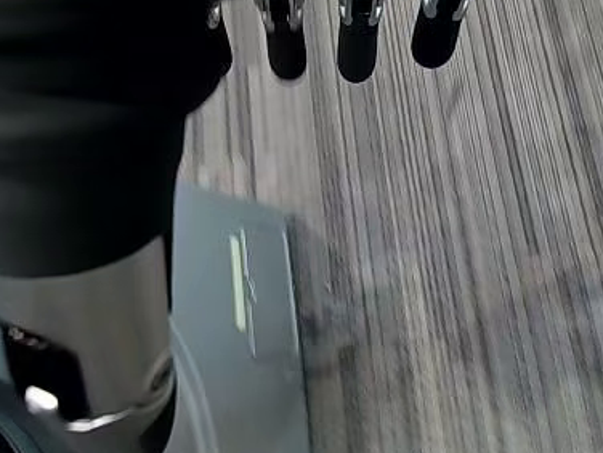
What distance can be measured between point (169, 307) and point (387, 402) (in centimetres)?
52.6

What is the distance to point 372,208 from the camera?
1.990ft

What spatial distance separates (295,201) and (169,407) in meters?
0.55

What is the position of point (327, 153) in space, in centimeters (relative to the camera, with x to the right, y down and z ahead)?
(3.4, -9.5, 64.3)

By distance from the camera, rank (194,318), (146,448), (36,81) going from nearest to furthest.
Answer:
(36,81) < (146,448) < (194,318)

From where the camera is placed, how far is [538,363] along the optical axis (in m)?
0.52

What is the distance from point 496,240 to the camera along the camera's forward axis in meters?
0.55

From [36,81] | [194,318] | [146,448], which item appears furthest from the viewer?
[194,318]

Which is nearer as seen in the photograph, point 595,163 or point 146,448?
point 146,448

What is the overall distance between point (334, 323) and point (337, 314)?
12 mm

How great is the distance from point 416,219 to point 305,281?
0.510 ft

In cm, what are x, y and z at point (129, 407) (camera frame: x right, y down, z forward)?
(-3.0, 3.1, 9.1)

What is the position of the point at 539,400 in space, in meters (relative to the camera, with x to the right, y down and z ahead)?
(0.237, 0.172, 0.516)

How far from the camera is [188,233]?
44.9cm

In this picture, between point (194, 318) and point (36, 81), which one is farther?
point (194, 318)

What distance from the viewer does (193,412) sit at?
1.337 ft

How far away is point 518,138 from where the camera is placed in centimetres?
55.4

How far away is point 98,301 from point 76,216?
0.050 ft

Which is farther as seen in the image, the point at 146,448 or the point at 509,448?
the point at 509,448

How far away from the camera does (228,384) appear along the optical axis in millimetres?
455

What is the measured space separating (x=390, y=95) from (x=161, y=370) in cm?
57.4

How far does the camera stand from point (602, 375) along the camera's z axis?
0.50 m

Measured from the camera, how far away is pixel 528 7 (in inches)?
22.41
